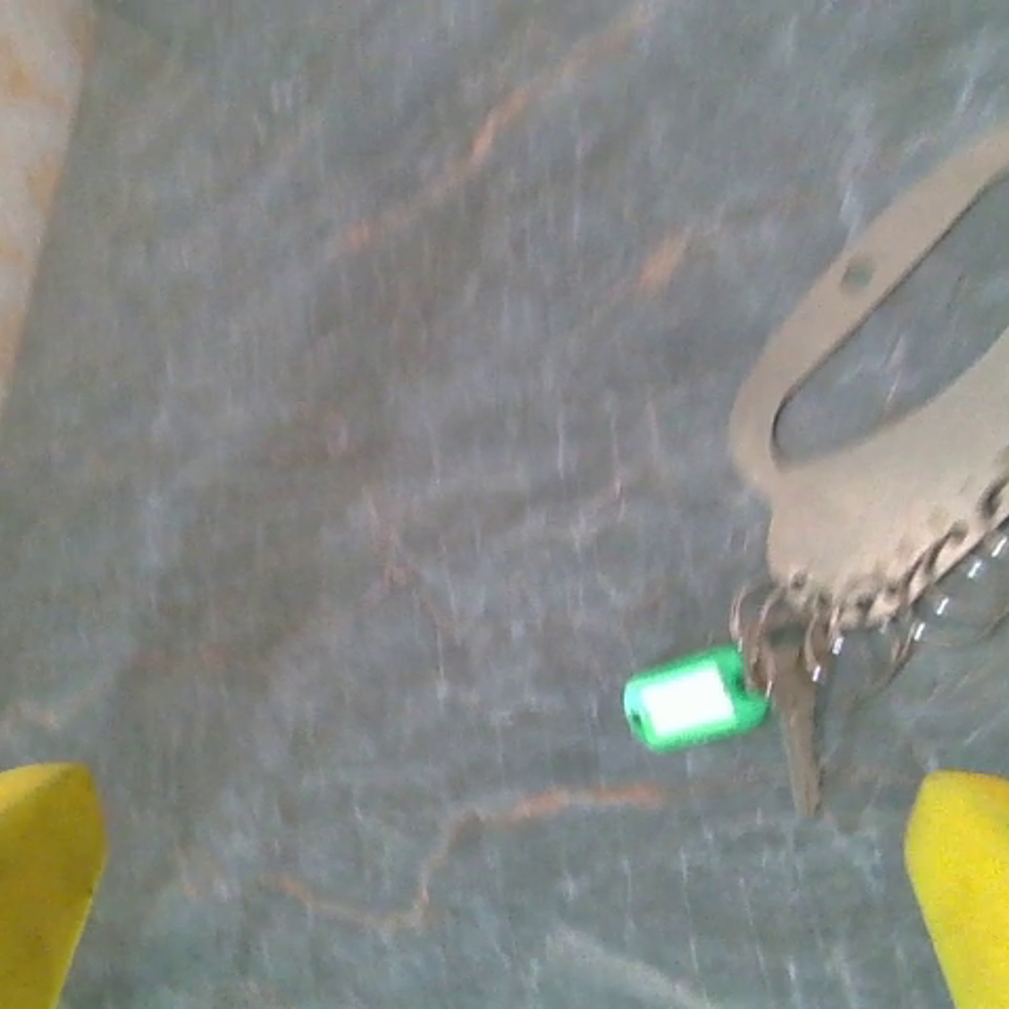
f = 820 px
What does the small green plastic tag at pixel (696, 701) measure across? Maybe 22 millimeters.
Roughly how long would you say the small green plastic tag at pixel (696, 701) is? Maybe 34 millimeters.
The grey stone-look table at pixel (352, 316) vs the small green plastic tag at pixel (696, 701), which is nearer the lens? The small green plastic tag, by the look of it.
